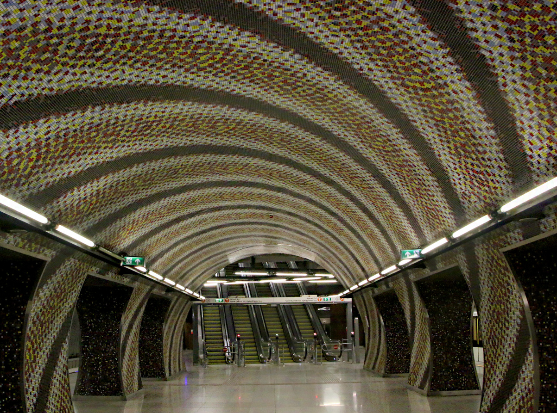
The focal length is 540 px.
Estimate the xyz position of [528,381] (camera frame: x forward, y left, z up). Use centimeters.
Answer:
(763, -355, -250)

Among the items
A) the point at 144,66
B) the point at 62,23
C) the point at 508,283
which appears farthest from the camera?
the point at 508,283

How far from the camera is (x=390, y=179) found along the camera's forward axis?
882 cm

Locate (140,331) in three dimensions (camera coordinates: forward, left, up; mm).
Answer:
(17864, 4576, -4156)

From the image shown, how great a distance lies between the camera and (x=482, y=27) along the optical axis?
15.2 feet

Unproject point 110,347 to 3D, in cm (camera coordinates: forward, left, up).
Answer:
(1297, 404, -340)

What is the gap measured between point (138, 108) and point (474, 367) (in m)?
9.97

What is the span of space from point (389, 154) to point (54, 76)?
4589 mm

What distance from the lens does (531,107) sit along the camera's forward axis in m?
5.13

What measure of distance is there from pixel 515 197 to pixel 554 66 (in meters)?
2.23

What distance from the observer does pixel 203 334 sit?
2591 cm

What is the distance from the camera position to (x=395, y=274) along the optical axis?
1324 cm

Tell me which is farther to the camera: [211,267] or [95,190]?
[211,267]

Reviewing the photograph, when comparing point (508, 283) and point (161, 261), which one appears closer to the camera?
point (508, 283)

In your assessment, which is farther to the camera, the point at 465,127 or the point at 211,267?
the point at 211,267

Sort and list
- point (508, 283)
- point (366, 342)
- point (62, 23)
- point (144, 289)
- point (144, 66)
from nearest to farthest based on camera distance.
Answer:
point (62, 23) < point (144, 66) < point (508, 283) < point (144, 289) < point (366, 342)

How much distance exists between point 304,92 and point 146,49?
2009mm

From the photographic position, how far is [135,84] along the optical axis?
6.09m

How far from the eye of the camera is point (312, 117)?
735cm

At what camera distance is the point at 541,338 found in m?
7.52

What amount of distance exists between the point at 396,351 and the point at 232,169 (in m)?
10.1

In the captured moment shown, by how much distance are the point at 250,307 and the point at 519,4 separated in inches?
1063

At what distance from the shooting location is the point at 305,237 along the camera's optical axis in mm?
17807
